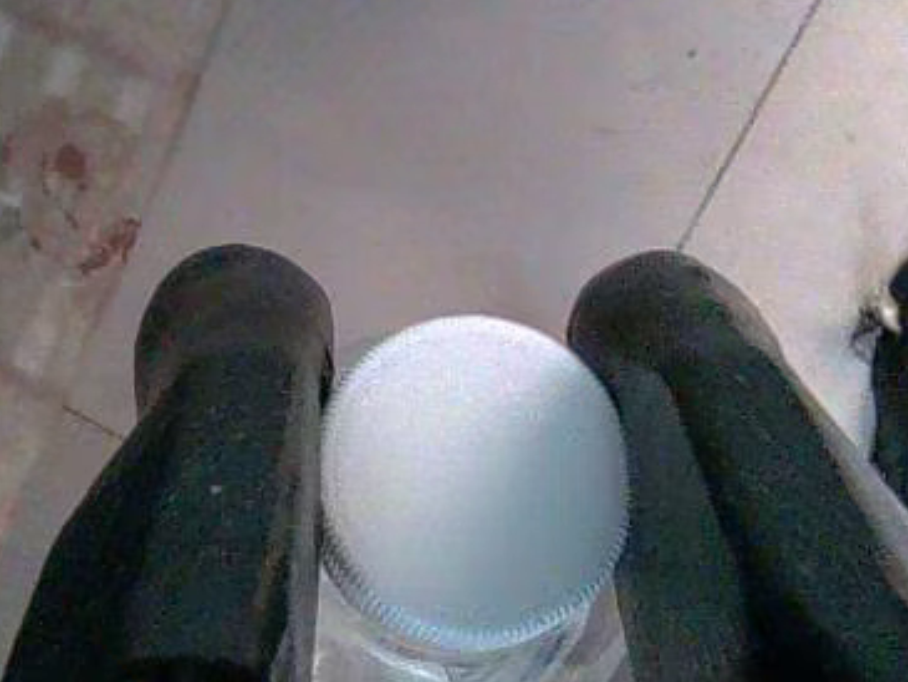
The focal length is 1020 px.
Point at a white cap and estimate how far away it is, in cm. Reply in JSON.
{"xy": [471, 459], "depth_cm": 8.3}
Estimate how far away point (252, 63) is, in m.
0.645
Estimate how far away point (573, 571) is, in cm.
8.1
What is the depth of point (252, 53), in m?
0.644
